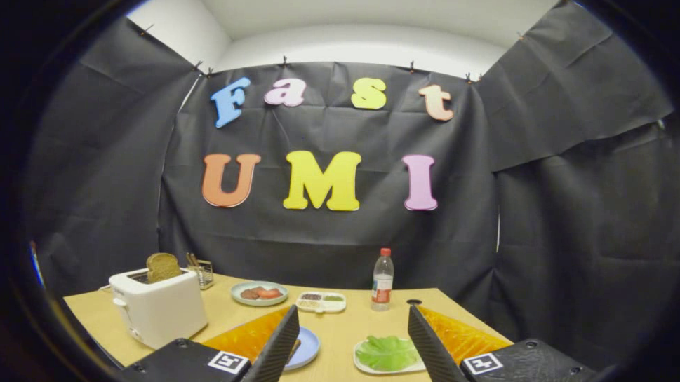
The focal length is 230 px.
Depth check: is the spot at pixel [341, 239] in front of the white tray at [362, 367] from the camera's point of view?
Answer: nope
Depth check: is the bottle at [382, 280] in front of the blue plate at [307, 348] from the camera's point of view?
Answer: nope
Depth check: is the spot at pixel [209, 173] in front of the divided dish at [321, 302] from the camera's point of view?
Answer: nope
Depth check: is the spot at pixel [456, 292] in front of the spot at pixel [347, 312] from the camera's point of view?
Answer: nope
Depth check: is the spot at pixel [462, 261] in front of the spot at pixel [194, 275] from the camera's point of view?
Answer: nope
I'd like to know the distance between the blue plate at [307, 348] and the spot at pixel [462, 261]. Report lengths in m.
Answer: 0.875 m
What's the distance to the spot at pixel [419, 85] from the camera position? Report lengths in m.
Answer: 1.086 m
